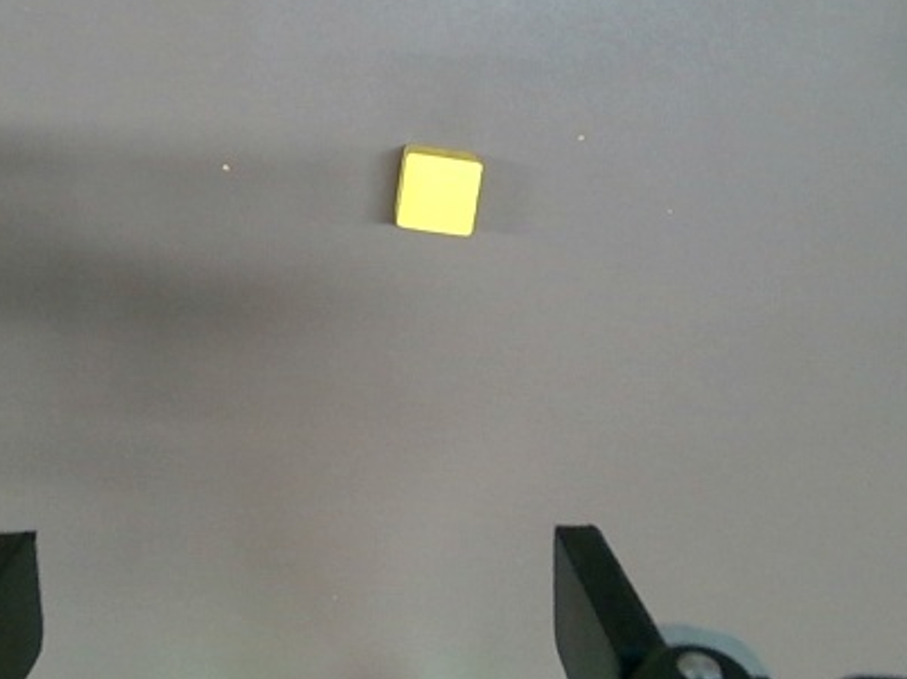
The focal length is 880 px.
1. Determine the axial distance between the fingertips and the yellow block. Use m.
Approx. 0.413 m.
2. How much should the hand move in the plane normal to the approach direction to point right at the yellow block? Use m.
0.068 m right and 0.030 m up should do it.
